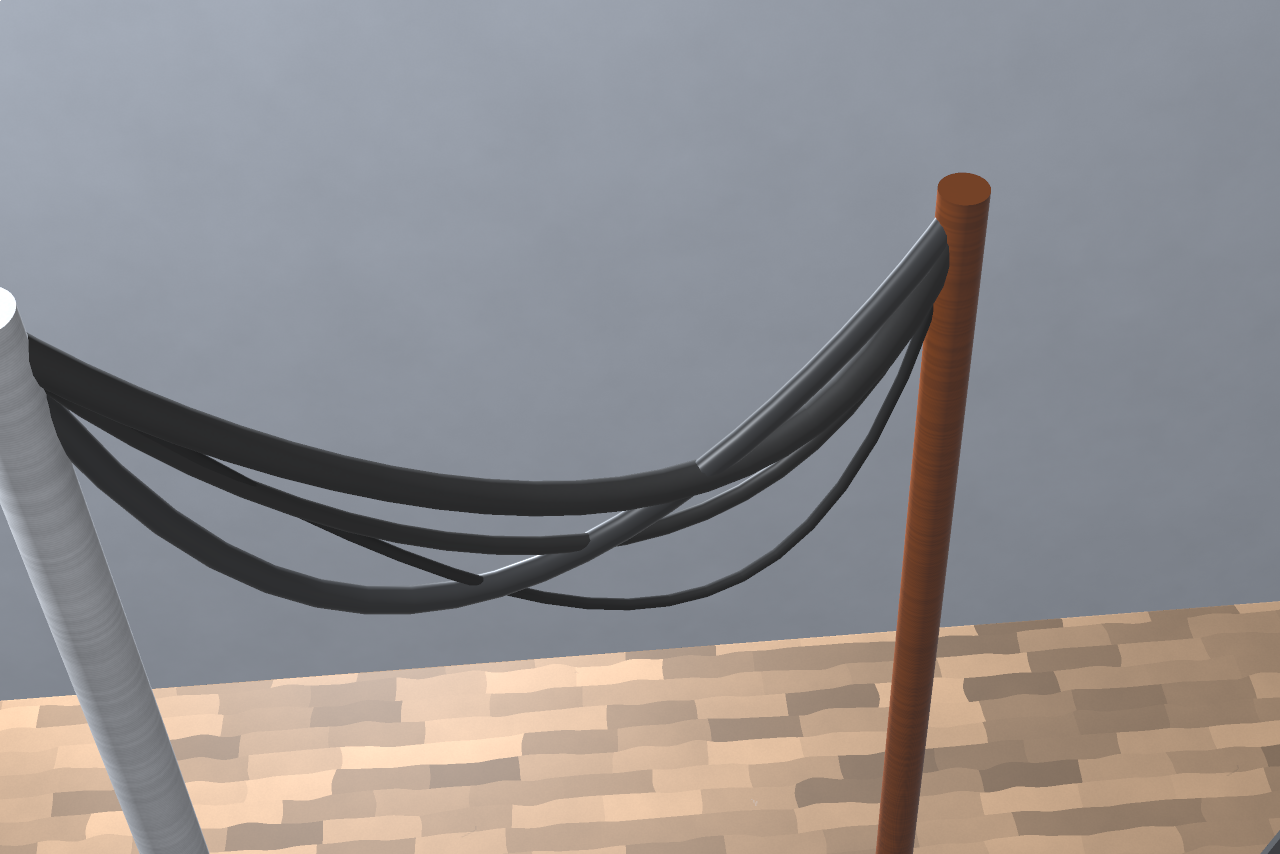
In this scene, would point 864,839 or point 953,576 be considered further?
point 953,576

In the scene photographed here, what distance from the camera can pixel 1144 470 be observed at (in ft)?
4.27

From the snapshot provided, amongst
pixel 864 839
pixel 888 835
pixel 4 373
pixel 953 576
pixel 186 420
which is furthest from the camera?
pixel 953 576

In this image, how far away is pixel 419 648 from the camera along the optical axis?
1380 millimetres

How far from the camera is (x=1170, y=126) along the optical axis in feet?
3.60

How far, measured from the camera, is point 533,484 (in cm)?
48.2

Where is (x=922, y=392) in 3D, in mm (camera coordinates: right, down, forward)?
(75, -9, 509)

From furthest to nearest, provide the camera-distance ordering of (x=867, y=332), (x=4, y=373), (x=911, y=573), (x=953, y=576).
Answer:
(x=953, y=576) > (x=911, y=573) > (x=867, y=332) > (x=4, y=373)

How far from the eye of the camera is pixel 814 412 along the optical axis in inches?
19.55

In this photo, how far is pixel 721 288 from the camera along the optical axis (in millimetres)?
1159

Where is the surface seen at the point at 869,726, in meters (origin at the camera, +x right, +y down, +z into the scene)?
(0.103, 0.135, 0.862)

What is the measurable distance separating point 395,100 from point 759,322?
271 mm

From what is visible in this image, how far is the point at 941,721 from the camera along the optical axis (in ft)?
2.83

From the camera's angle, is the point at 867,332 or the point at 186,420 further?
the point at 867,332

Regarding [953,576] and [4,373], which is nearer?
[4,373]

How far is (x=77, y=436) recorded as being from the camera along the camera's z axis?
16.39 inches

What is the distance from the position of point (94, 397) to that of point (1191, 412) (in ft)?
3.22

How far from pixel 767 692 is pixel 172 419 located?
49.8 centimetres

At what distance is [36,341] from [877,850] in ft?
1.24

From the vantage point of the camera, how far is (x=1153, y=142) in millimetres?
1104

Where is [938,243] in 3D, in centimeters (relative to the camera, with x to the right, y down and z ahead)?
(7.3, -4.5, 46.9)

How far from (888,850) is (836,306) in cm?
56.3

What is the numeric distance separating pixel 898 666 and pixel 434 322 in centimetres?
62.3
